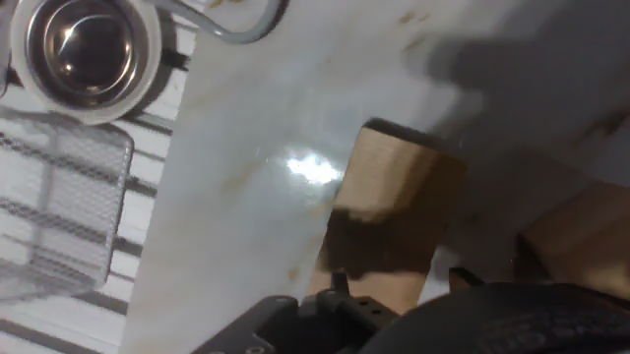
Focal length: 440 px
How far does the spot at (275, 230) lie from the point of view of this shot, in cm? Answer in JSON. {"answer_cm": 30.8}
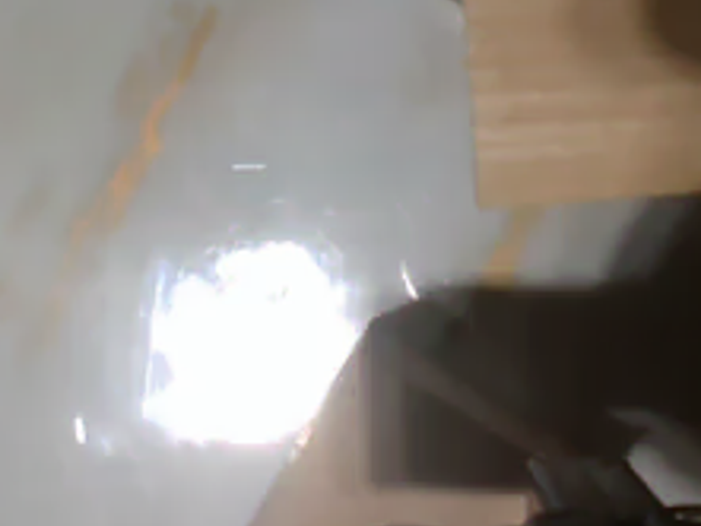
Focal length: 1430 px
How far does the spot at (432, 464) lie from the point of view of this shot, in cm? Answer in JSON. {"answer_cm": 33.2}
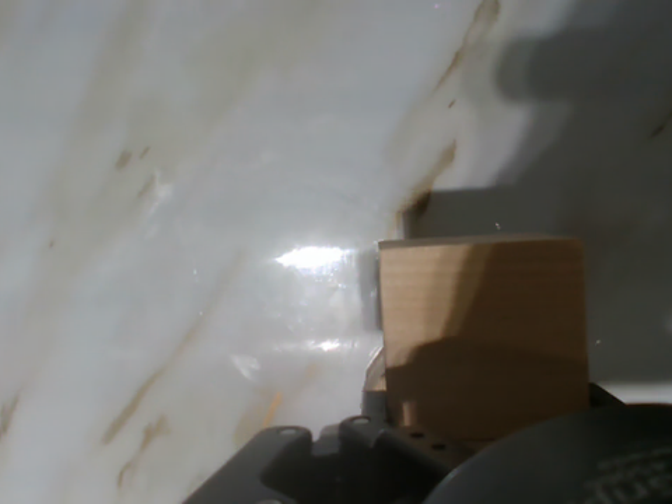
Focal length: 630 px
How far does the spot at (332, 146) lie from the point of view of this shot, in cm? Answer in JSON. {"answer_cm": 30.5}
